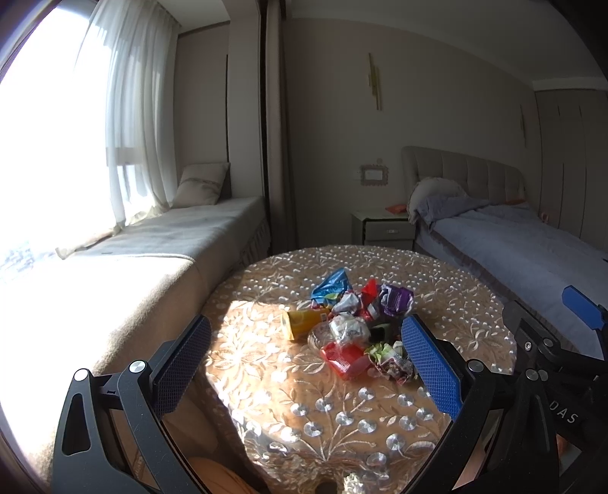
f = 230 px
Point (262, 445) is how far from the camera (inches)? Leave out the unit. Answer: 8.9
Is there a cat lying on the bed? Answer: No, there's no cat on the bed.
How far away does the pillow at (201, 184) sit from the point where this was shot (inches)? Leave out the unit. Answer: 56.7
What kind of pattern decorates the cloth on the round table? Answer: Leaves and flowers
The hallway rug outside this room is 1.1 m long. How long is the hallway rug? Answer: 1.1 m
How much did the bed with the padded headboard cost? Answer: I can't tell what the bed cost from a photo.
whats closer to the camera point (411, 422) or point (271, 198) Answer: point (411, 422)
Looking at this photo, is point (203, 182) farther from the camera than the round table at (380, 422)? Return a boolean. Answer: true
